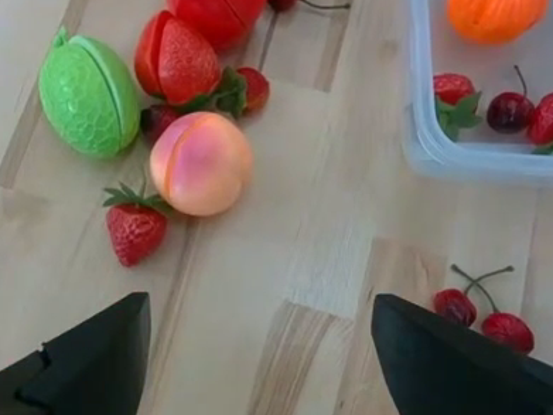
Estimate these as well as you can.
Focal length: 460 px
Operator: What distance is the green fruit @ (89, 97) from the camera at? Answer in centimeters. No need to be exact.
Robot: I'd say 23 cm.
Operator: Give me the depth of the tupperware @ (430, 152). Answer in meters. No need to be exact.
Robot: Roughly 0.21 m.
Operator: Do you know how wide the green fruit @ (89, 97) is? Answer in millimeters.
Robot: That'd be about 58 mm.
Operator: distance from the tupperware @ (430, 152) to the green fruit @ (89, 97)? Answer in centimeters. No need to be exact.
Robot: Roughly 17 cm.
